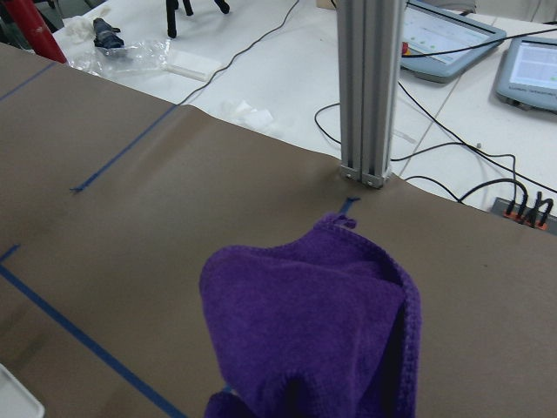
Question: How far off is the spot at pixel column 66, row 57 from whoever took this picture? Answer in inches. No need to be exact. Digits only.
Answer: 45

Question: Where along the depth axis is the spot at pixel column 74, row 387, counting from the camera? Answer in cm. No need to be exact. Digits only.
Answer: 46

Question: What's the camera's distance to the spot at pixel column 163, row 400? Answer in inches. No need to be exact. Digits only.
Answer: 17

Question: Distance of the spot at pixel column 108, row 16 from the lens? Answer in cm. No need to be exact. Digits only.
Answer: 129

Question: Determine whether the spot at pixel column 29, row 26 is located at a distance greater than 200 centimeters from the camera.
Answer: no

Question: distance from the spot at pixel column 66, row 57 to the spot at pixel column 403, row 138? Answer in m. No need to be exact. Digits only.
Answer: 0.97

